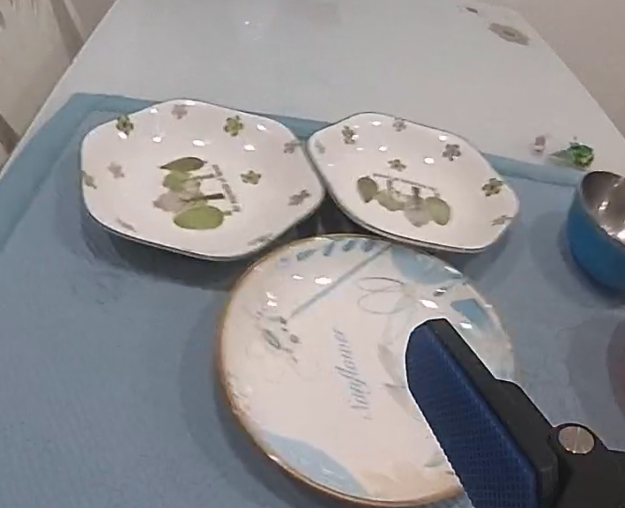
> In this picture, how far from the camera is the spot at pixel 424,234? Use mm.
435 mm.
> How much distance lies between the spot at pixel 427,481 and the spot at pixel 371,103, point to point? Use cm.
41.4 cm.
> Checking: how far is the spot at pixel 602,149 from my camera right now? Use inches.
24.9 in.
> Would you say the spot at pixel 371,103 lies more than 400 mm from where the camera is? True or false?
True.
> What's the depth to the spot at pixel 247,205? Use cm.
41.8 cm.
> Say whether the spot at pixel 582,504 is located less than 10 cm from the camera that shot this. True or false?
True.
